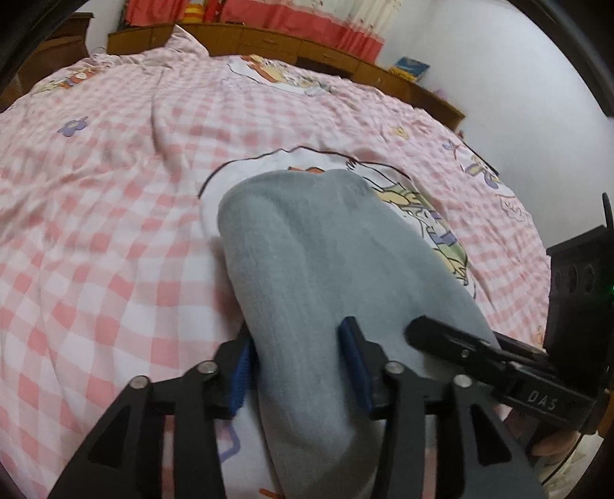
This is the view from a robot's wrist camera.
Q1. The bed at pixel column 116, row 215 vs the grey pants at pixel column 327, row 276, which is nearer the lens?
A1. the grey pants

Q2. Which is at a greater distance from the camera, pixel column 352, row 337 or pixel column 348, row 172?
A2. pixel column 348, row 172

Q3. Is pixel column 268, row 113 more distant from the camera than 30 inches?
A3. no

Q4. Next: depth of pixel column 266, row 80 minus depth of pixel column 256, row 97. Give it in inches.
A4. about 4.7 inches

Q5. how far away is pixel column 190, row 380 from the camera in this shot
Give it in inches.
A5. about 2.7 inches

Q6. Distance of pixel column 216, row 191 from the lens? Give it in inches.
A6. about 8.1 inches

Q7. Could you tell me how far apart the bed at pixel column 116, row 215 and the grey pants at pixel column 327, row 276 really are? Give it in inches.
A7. about 7.0 inches

